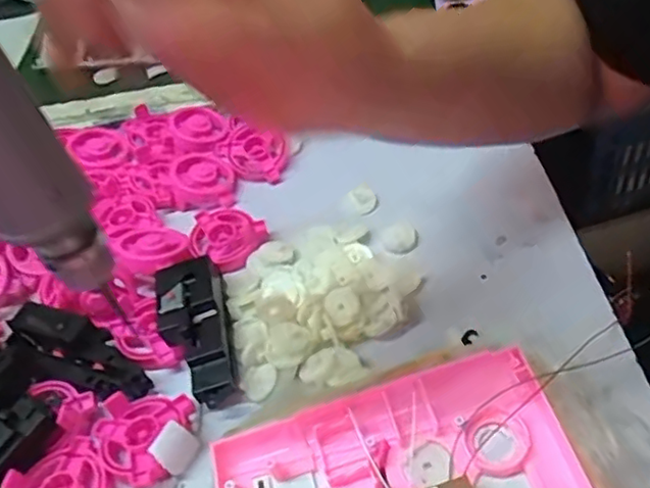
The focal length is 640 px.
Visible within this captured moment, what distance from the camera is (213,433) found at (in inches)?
14.67

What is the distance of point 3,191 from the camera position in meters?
0.207

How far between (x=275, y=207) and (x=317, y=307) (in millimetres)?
120

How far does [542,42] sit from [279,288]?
0.714 ft

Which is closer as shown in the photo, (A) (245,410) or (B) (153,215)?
(A) (245,410)

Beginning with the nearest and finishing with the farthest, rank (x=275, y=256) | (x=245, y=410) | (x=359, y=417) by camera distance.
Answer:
(x=359, y=417) → (x=245, y=410) → (x=275, y=256)

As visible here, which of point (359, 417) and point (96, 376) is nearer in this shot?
point (359, 417)

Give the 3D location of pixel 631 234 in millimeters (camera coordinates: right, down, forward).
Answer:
(488, -15, 986)

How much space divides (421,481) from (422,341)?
0.342 feet

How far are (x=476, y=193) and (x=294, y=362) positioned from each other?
0.602 feet

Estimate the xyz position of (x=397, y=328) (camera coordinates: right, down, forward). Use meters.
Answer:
(0.045, 0.052, 0.390)

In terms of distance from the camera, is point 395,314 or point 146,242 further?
point 146,242

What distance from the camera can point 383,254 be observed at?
1.403 ft

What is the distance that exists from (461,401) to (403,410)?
0.029 meters

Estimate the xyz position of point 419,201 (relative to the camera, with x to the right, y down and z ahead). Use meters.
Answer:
(0.070, -0.031, 0.462)

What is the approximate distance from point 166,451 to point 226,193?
0.210 metres

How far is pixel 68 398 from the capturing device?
1.290ft

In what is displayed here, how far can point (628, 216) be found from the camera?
0.991 meters

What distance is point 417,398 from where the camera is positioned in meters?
0.318

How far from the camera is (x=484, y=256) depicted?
42.1 centimetres

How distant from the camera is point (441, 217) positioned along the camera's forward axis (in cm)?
45.0

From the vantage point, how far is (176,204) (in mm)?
494

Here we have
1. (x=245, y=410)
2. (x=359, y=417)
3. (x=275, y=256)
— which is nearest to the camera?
(x=359, y=417)
